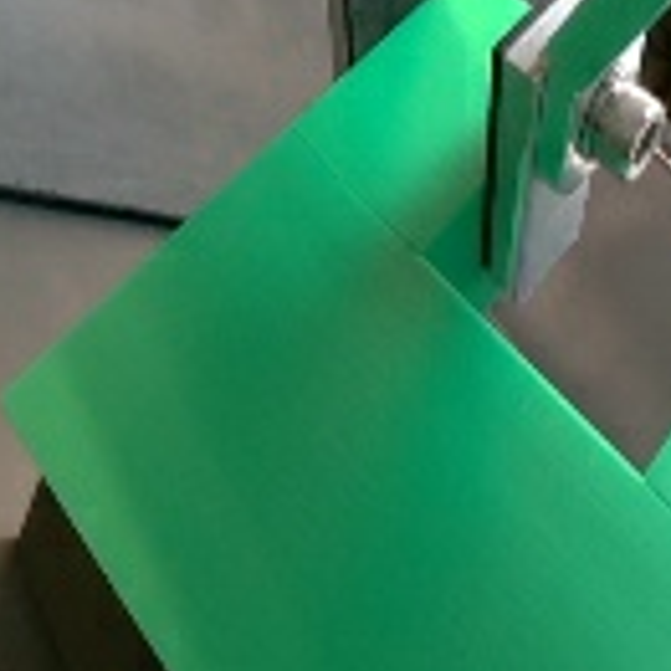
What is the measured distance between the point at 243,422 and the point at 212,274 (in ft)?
0.07

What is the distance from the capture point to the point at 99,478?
0.360 ft

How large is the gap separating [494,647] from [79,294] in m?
0.29

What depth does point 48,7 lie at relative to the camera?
383 millimetres

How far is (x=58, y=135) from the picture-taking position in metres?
0.38

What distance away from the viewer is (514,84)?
10.7 cm

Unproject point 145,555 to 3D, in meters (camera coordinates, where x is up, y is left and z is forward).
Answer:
(-0.021, 0.024, 0.105)

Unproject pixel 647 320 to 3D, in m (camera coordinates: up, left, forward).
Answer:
(0.008, -0.224, 0.555)

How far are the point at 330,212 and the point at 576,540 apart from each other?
53 millimetres

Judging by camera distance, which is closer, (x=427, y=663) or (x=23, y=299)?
(x=427, y=663)

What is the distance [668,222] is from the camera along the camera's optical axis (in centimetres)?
55.5

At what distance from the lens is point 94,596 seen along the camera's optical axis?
8.65 inches

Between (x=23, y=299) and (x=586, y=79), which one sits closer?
(x=586, y=79)

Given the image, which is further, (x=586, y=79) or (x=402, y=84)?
(x=402, y=84)

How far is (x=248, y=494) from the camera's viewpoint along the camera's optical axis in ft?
0.35

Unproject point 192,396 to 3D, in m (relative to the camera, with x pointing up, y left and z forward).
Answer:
(-0.006, 0.020, 0.113)

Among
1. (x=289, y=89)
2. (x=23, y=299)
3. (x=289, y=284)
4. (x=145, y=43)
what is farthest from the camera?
(x=289, y=89)

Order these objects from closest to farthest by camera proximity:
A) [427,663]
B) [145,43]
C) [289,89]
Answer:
[427,663] < [145,43] < [289,89]

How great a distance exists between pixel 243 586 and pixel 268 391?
0.02m

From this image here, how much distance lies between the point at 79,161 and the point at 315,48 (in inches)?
7.33

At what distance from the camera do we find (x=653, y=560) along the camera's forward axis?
98 millimetres

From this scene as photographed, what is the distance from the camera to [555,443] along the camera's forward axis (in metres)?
0.11

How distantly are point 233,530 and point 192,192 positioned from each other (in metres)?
0.35
